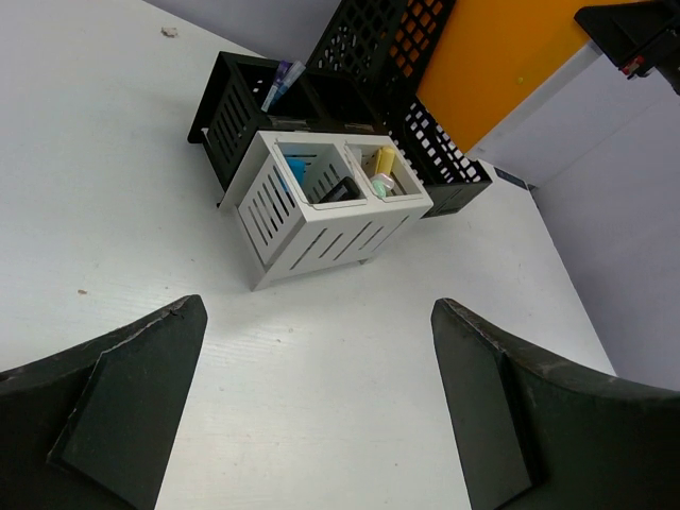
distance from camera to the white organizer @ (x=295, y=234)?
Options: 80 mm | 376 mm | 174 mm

376 mm

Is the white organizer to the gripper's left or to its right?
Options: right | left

left

